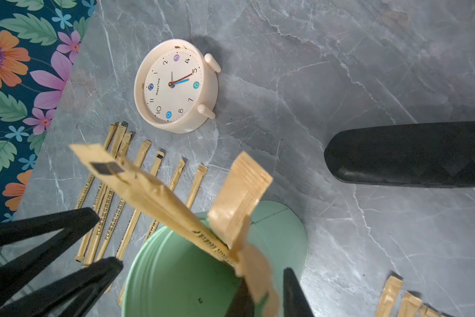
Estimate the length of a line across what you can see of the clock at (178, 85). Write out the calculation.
Physical size ~ 13.1 cm
Edge pixels: (134, 80), (217, 91)
Size in pixels = sqrt((217 - 134)**2 + (91 - 80)**2) = 84 px
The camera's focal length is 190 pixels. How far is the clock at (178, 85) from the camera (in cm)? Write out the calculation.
Distance from the camera = focal length * physical size / size in pixels = 190 * 13.1 / 84 = 29.6 cm
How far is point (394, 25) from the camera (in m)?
0.239
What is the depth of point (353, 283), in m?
0.224
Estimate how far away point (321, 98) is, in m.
0.255
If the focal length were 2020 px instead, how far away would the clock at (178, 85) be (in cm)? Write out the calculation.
Distance from the camera = focal length * physical size / size in pixels = 2020 * 13.1 / 84 = 315.0 cm
